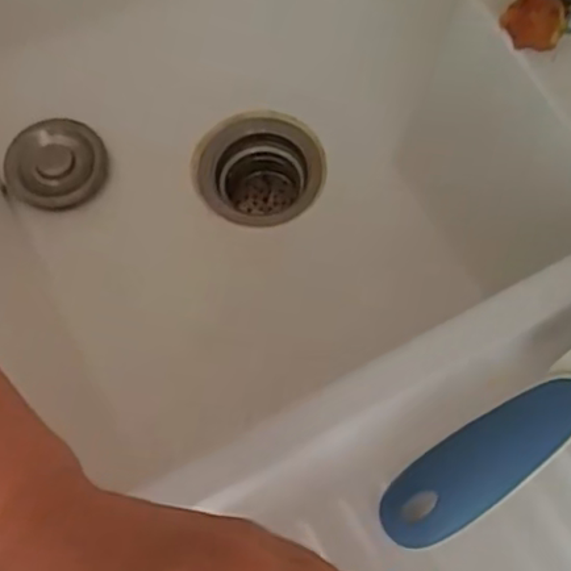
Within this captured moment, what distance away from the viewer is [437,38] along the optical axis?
70.4 centimetres

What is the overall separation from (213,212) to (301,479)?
0.341 m

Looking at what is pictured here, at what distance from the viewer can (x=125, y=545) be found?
0.248 meters

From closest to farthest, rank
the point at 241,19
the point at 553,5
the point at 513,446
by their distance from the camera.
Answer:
the point at 513,446 < the point at 553,5 < the point at 241,19

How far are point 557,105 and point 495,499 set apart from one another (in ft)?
0.797

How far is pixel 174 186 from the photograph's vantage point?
2.189 ft

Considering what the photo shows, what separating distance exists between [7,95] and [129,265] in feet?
0.801

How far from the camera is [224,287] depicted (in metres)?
0.641

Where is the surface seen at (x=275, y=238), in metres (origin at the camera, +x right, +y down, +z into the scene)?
(-0.008, -0.039, 0.644)

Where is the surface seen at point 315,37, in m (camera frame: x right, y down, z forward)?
(0.029, -0.237, 0.736)

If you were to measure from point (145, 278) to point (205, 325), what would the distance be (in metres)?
0.065

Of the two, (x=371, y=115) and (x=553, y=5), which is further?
(x=371, y=115)

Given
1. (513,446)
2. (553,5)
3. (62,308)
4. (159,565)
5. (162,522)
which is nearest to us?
(159,565)

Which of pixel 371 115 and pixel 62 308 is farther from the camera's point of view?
pixel 371 115

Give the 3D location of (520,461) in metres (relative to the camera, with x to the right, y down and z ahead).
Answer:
(0.109, 0.081, 0.341)

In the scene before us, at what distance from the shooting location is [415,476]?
0.347m

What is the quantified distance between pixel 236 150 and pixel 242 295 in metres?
0.139

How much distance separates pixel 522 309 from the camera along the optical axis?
38.7 centimetres

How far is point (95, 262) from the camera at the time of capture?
0.648 metres

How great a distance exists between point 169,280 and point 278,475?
0.307m

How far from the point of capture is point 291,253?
25.12 inches

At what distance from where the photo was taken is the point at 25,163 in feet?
2.139

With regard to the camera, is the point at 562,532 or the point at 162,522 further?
the point at 562,532
